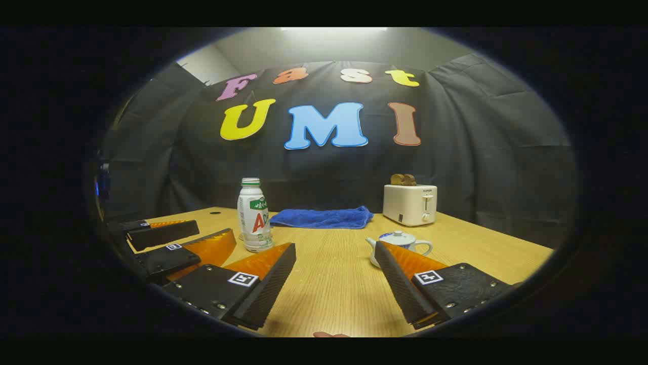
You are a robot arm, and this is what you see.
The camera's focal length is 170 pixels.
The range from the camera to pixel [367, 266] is 24.0 centimeters.
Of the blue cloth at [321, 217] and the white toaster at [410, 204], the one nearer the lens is the white toaster.
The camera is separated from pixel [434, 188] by 42.1 centimeters.
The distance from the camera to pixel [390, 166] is 67.0 centimeters.
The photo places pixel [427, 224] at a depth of 44.3 centimeters.
